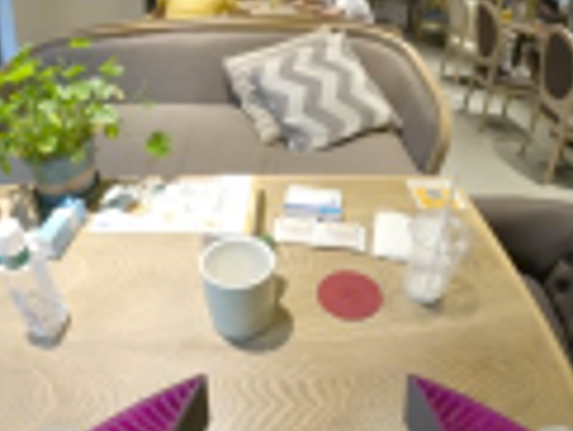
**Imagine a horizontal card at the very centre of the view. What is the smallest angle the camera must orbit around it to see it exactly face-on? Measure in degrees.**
53°

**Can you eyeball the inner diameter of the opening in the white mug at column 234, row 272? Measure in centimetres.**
7.8cm

